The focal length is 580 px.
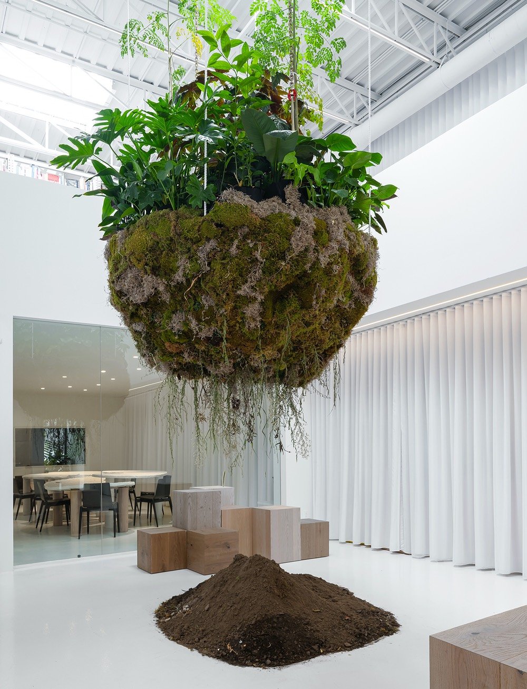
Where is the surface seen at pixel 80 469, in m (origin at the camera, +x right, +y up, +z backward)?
(-2.01, -1.37, -6.36)

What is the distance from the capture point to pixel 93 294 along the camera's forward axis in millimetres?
6629

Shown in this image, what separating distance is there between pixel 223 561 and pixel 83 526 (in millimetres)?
1781

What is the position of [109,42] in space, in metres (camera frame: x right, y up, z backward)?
(-1.99, 3.89, -7.46)

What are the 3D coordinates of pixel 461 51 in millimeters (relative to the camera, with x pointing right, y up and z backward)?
(2259, 3327, -6574)

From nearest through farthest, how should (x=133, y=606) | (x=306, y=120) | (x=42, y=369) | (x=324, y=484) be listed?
(x=306, y=120)
(x=133, y=606)
(x=42, y=369)
(x=324, y=484)

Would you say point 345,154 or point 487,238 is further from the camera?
point 487,238

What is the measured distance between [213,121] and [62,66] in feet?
24.9

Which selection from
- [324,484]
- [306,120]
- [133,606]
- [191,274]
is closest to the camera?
[191,274]

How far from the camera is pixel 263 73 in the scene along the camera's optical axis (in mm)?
2145

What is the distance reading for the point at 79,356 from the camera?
652cm

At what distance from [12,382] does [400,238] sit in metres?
4.33

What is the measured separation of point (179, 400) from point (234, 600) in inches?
71.8

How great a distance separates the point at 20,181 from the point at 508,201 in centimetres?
496

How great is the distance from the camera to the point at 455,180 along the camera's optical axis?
5.46 m

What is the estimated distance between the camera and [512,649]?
6.36 ft

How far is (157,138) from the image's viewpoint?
2.10m

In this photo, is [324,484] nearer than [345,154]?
No

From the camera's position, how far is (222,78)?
7.01ft

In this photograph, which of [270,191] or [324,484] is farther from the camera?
[324,484]

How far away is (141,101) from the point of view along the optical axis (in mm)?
9266

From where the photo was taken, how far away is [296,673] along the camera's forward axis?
3.20 m

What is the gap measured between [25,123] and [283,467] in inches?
280
